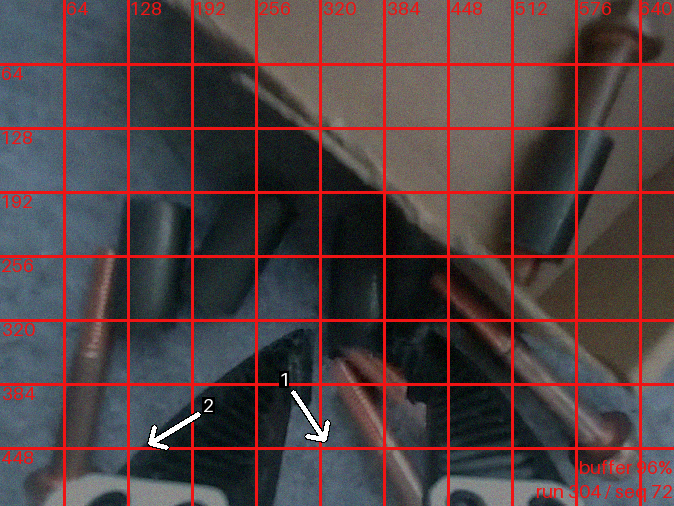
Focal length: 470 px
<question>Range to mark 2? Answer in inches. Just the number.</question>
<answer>3.3</answer>
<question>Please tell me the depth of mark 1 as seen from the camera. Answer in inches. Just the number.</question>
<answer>5.6</answer>
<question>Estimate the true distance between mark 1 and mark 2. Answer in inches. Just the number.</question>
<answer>2.7</answer>
